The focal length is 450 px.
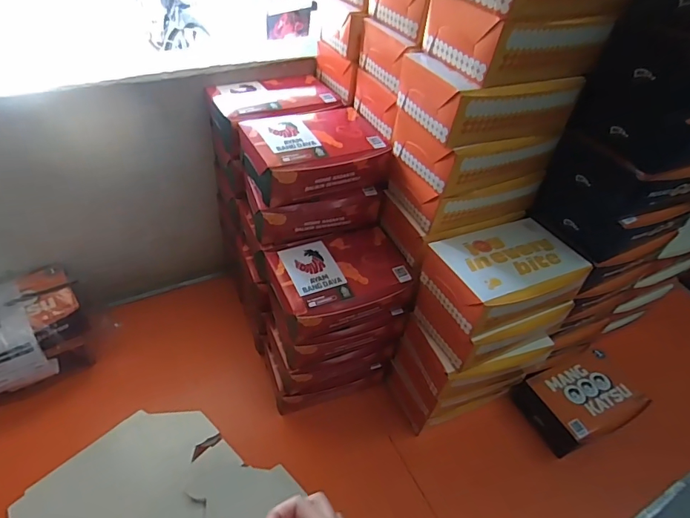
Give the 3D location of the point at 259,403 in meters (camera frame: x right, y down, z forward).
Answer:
(-0.153, 0.257, 0.800)

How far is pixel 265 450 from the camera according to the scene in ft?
2.528

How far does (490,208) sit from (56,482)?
0.699m

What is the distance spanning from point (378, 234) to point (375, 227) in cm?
1.2

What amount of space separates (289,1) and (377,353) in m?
2.176

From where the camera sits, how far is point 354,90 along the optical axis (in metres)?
0.650

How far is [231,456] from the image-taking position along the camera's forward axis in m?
0.643

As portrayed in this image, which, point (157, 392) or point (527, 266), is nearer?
point (527, 266)

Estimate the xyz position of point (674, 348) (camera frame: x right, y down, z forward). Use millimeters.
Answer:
(781, 212, 1063)

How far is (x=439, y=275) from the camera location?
0.550 meters

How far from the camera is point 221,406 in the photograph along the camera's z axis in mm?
797

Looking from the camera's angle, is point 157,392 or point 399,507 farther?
point 157,392

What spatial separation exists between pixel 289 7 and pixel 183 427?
220.2 cm

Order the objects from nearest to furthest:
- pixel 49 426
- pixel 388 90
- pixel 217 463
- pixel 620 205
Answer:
pixel 620 205 → pixel 388 90 → pixel 217 463 → pixel 49 426

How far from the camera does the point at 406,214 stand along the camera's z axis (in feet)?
1.961

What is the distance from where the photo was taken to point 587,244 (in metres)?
0.567

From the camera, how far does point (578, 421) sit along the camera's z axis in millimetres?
675

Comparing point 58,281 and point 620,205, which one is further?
point 58,281

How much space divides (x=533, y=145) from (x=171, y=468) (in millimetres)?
652

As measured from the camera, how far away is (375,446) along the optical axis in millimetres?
705

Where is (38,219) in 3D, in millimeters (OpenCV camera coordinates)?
(-501, -65, 734)

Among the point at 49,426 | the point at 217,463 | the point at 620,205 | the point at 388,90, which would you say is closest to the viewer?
the point at 620,205

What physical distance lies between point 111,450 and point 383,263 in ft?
1.515
